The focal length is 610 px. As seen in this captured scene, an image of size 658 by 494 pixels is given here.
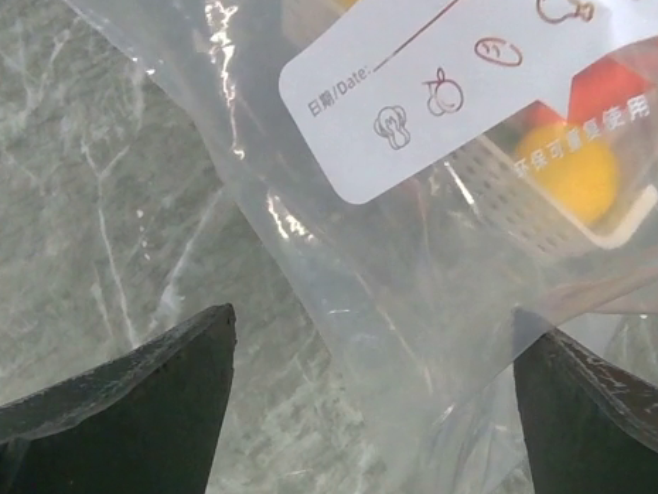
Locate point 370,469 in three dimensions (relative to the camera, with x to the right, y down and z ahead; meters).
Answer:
(0.027, 0.140, 0.383)

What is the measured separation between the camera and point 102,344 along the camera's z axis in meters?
0.386

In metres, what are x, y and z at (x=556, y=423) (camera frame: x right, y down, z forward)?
(0.041, 0.031, 0.104)

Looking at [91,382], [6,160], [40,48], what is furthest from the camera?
[40,48]

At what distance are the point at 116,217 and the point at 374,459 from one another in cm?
22.7

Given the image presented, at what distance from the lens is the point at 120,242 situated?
1.333 feet

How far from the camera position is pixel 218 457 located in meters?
0.374

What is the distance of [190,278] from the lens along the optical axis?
40.5 cm

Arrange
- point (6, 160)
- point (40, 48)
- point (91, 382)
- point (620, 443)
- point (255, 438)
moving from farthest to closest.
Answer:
point (40, 48), point (6, 160), point (255, 438), point (91, 382), point (620, 443)

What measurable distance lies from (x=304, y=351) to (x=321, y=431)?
5.1 centimetres

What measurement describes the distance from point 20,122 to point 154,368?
0.374m

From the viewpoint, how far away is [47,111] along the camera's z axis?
42.7cm

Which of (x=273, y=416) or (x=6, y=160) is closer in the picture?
(x=273, y=416)

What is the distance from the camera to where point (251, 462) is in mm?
376

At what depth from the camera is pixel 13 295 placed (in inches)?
15.29

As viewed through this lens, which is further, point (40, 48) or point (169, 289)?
point (40, 48)

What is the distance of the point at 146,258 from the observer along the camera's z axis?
0.406 m

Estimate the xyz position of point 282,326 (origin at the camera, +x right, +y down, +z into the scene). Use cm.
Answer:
(-2.9, 5.2, 40.4)

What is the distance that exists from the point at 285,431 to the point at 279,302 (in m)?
0.082

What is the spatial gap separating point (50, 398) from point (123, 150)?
1.167 ft

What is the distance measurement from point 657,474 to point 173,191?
0.389 m

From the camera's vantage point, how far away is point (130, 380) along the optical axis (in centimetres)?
10.1

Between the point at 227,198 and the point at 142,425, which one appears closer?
the point at 142,425
